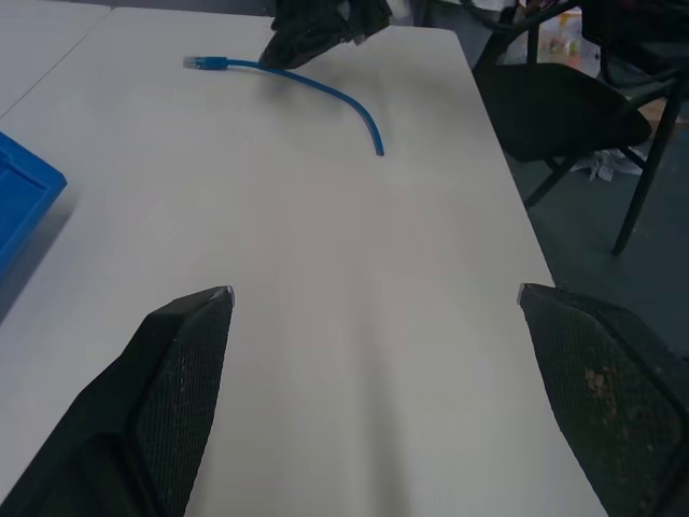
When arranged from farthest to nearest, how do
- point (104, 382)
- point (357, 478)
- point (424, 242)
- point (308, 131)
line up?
1. point (308, 131)
2. point (424, 242)
3. point (357, 478)
4. point (104, 382)

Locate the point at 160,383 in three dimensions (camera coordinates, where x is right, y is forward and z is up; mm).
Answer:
(-28, 63, -19)

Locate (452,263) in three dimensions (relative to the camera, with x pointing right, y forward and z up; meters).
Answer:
(0.066, 0.259, -0.002)

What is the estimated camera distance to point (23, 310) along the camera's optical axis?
220 millimetres

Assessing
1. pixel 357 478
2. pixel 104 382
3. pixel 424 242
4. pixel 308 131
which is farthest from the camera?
pixel 308 131

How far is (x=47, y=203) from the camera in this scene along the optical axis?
0.764ft

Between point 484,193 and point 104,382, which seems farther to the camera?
point 484,193

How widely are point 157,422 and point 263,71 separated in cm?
40.4

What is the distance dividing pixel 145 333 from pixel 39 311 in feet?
0.636

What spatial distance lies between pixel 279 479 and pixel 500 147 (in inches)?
11.66

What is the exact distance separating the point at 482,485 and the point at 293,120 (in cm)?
29.4

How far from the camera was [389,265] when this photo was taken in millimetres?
254

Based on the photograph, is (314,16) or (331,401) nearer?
(331,401)

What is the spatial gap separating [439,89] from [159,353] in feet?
1.302

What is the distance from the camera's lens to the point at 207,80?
0.392 m

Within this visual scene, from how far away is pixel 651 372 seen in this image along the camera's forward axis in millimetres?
62

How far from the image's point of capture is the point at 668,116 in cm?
103.1

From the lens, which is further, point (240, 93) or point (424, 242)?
point (240, 93)

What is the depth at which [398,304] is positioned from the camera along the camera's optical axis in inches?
9.26

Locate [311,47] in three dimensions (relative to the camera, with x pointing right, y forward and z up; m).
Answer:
(-0.027, 0.350, 0.176)

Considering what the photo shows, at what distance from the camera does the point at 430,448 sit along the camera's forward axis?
0.184 meters

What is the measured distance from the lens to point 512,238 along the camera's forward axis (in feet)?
0.912

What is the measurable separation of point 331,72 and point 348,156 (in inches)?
5.29
